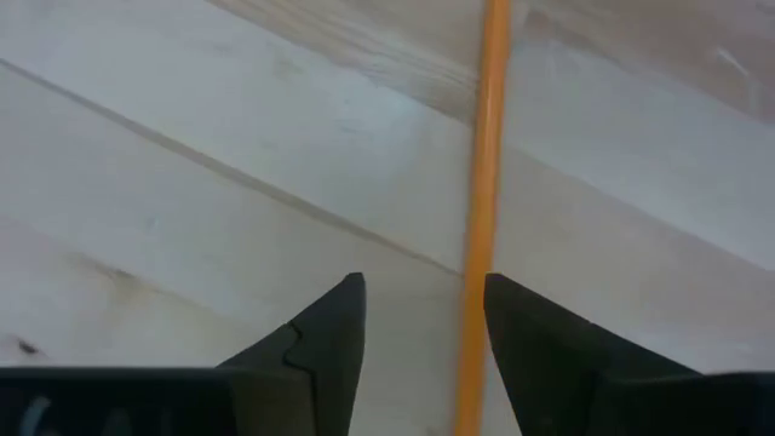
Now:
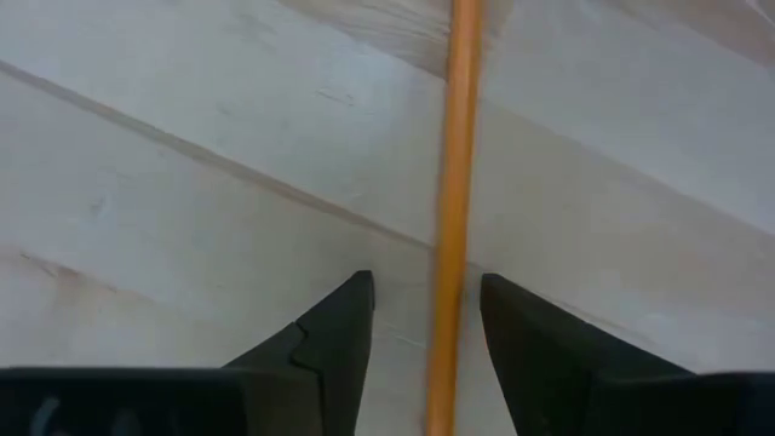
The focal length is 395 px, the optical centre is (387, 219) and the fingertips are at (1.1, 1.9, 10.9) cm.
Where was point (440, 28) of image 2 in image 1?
[449, 75]
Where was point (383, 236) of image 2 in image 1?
[414, 262]
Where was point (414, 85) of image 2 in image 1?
[428, 123]
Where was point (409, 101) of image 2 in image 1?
[425, 135]
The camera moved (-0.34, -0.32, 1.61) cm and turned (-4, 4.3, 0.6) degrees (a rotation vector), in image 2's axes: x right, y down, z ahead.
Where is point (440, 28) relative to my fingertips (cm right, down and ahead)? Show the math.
In image 1: (449, 75)
Lens distortion: small
With the camera's turn undone = (449, 75) rotated by (4, -4.3, -0.6) degrees = (419, 44)
Disparity in x = 419 - 440 = -21 px
Pixels from centre = 419 - 387 = 32 px
Depth = (focal length · move right - pixels from centre · move ahead) / disparity = (395 · (-0.34) - 32 · 1.61) / (-21) = (-134.3 - 51.52) / (-21) = -185.82 / (-21) = 8.8 cm
Right of the camera = (x - centre x) · depth / focal length = (440 - 387) · 8.8 / 395 = 1.2 cm
Down from the camera = (y - centre y) · depth / focal length = (28 - 219) · 8.8 / 395 = -4.3 cm
Offset = (right, down, depth) - fingertips = (1.2, -4.3, 8.8) - (1.1, 1.9, 10.9) = (0.1, -6.2, -2.1) cm
Is that point where the fingertips would close? no
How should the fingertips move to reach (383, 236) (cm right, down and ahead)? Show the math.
In image 1: (414, 262)
Lens distortion: small
With the camera's turn undone = (414, 262) rotated by (4, -4.3, -0.6) degrees = (385, 234)
Disparity in x = 385 - 383 = 2 px, too small to triangulate
Estimated depth ≈ 9.2 cm
Right of the camera = (x - centre x) · depth / focal length = (383 - 387) · 9.2 / 395 = -0.1 cm
Down from the camera = (y - centre y) · depth / focal length = (236 - 219) · 9.2 / 395 = 0.4 cm
Offset = (right, down, depth) - fingertips = (-0.1, 0.4, 9.2) - (1.1, 1.9, 10.9) = (-1.2, -1.5, -1.7) cm
Is that point where the fingertips would close? no
